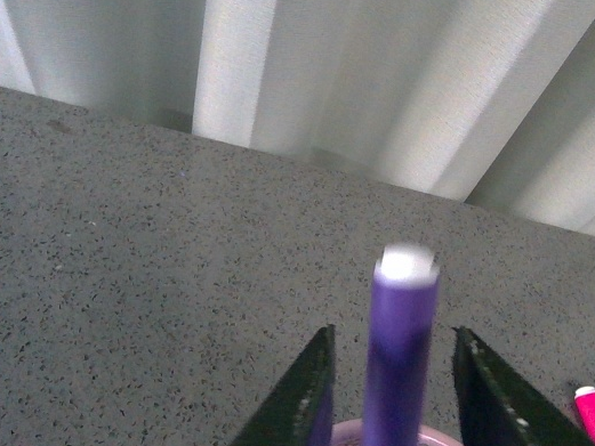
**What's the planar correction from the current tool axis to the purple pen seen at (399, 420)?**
0.001 m right, then 0.008 m down

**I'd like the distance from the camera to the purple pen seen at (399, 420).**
0.094 m

